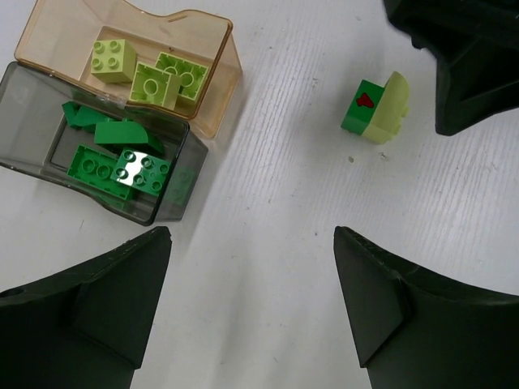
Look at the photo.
Prompt: After mirroring the image top-to-bottom, is the green brick @ (358, 117) on the right or left side?
Response: right

Prompt: To push the pale yellow-green lego @ (384, 125) away from the gripper, which side of it should your hand go on, left or right, as seen from the camera?
Response: left

Prompt: To move the green brick @ (358, 117) off the picture by the shortest route, should it be slid left or right?
Response: right

